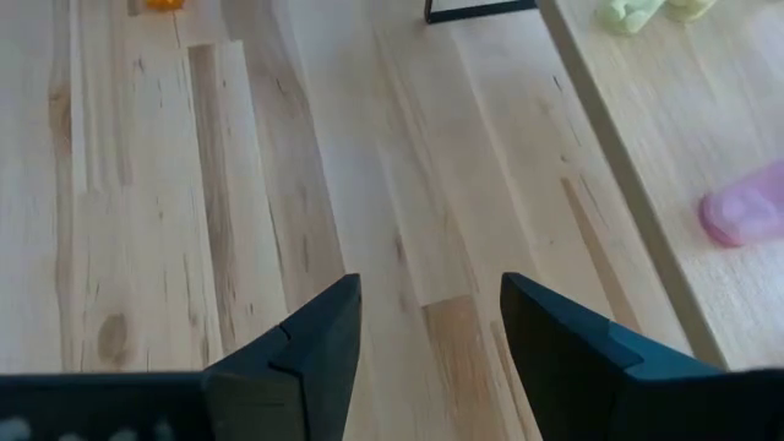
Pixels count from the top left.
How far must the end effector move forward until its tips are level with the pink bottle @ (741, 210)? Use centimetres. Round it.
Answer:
Roughly 5cm.
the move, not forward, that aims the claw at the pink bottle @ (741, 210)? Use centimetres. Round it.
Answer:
Right 12cm, up 1cm.
